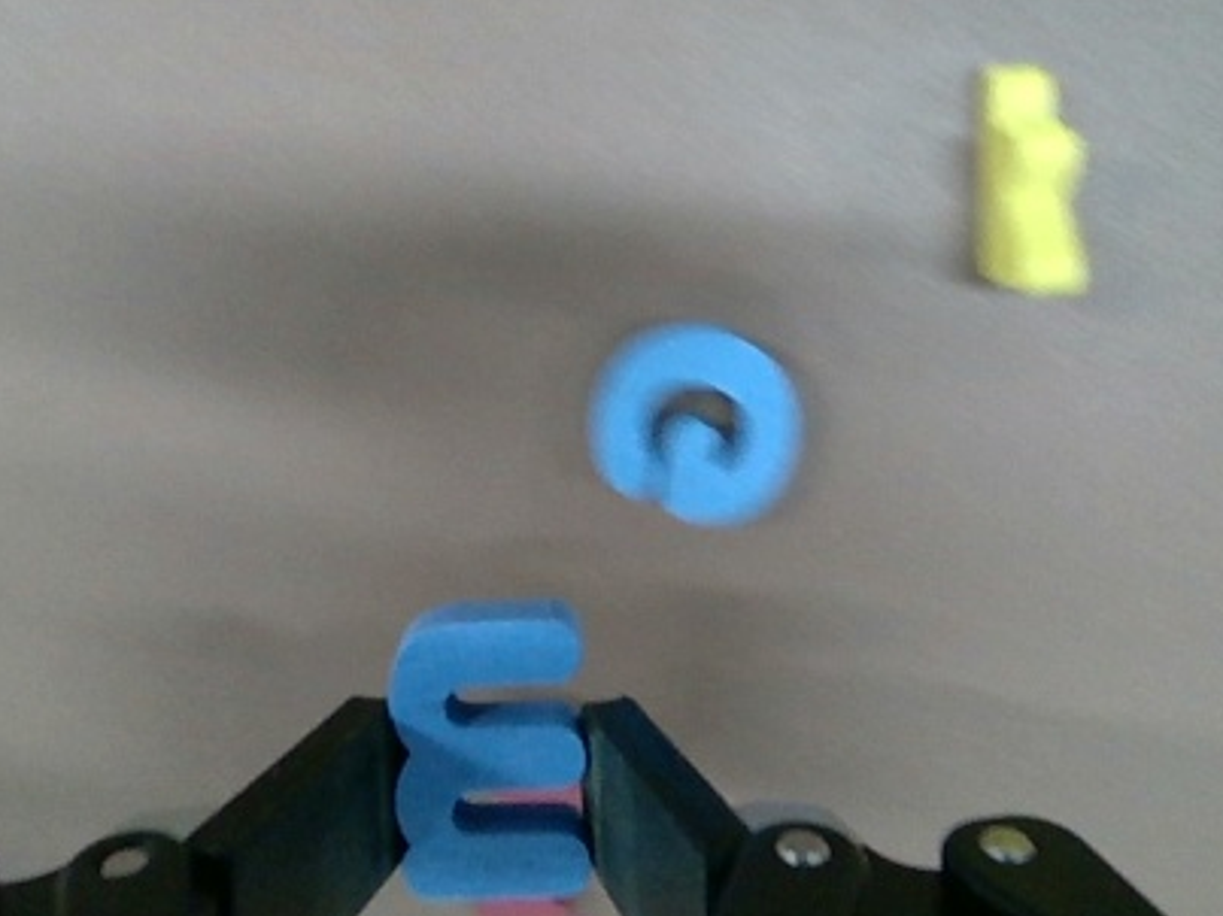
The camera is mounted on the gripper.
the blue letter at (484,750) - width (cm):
2
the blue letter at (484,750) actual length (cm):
4
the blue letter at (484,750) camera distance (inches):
6
